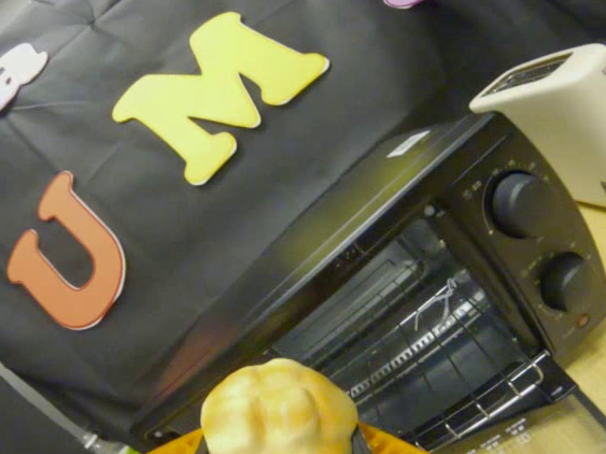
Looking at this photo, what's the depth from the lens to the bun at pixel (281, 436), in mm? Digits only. 102
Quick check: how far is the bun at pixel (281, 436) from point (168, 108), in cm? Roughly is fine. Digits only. 68
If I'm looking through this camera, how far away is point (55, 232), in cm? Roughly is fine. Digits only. 63
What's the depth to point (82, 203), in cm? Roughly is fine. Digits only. 63
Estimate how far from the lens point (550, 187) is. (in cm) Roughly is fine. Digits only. 15
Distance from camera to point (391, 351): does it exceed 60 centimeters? no
